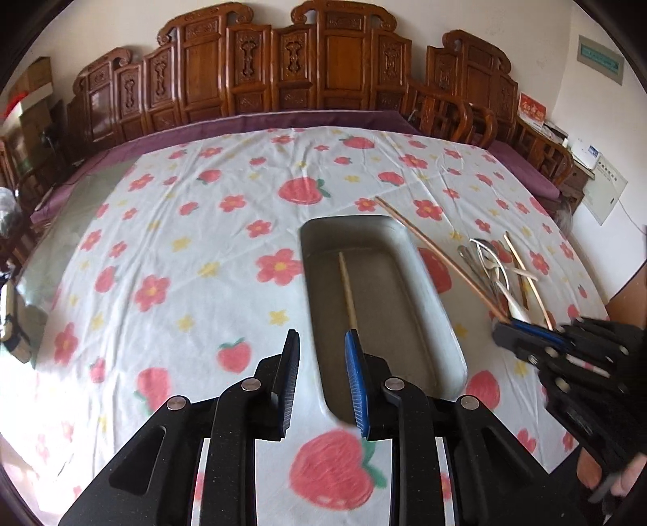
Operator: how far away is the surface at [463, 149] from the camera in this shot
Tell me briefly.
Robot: Roughly 59.2 cm from the viewpoint.
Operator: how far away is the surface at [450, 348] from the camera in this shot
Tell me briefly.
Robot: Roughly 19.3 cm from the viewpoint.
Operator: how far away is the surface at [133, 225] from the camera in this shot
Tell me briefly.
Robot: Roughly 33.5 cm from the viewpoint.
